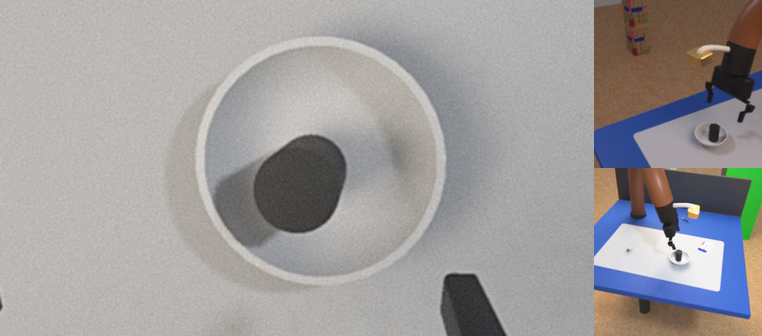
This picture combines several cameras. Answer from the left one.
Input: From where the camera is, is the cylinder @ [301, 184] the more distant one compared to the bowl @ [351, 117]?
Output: No
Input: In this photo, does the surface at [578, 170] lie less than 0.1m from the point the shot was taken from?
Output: No
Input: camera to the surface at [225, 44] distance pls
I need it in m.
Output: Approximately 0.246m
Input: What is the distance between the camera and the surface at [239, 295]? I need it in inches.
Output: Approximately 10.3in
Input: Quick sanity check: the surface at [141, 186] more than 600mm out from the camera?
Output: No
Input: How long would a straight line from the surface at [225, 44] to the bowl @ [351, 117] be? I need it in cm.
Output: Approximately 5.8cm
